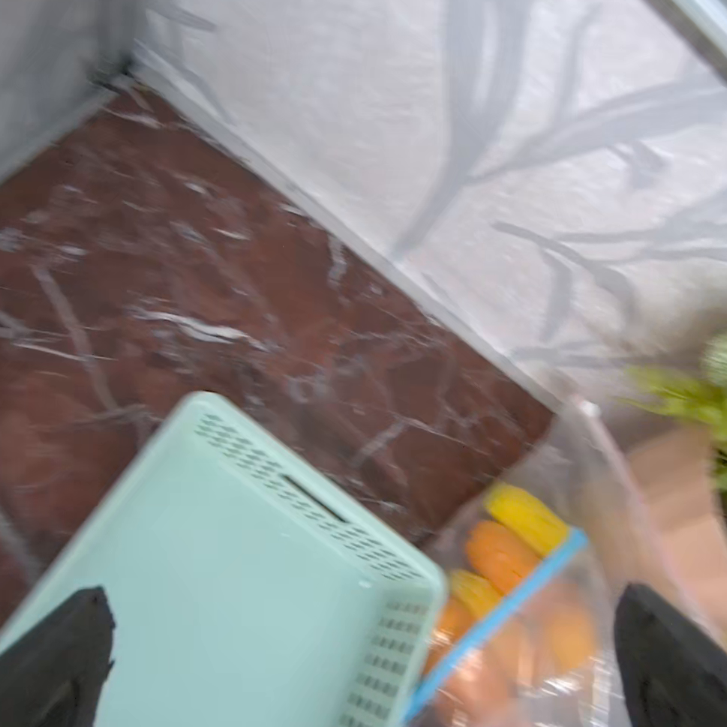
To face the bag @ (521,653) head-on, the hand should translate six inches to the right and fourteen inches down.
Moving straight along its axis, the tool tip reaches the level of the bag @ (521,653) after nine inches.
